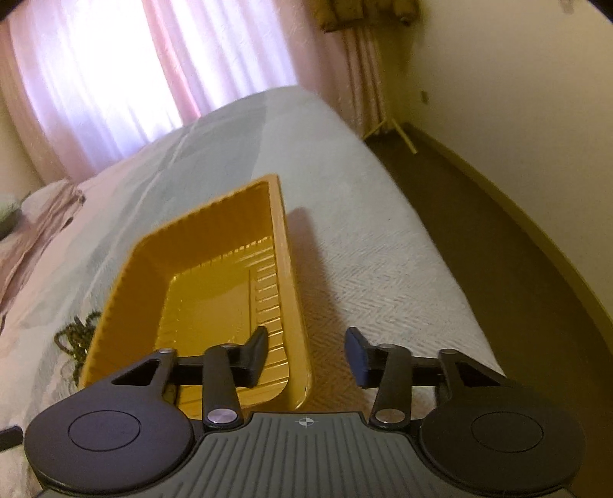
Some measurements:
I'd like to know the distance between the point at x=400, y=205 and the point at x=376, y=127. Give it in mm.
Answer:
Roughly 1712mm.
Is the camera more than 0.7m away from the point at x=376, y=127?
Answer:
Yes.
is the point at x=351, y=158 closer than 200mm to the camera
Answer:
No.
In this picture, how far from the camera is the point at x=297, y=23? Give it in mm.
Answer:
Roughly 1223mm.
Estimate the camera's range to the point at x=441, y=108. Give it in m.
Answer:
Roughly 1.329m.
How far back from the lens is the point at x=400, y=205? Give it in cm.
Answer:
Roughly 32.8cm.
